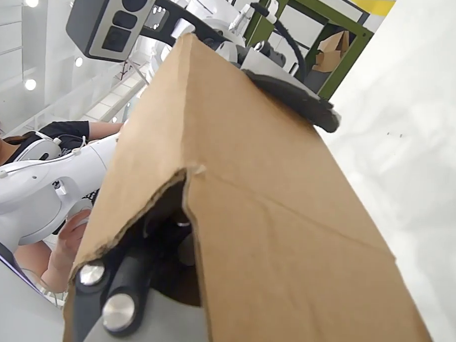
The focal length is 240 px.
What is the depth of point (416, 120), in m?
0.30
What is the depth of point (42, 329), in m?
0.26
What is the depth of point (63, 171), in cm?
41.7
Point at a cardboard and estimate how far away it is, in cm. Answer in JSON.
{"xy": [332, 48], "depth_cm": 86.3}
